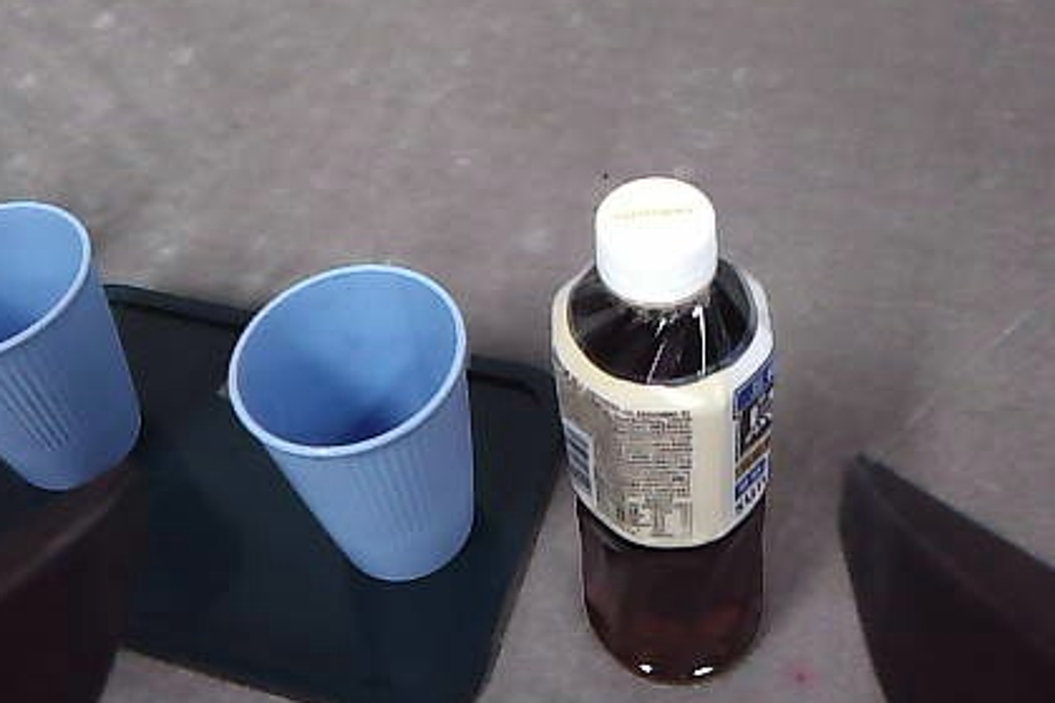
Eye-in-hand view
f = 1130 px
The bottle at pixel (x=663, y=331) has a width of 0.06 meters.
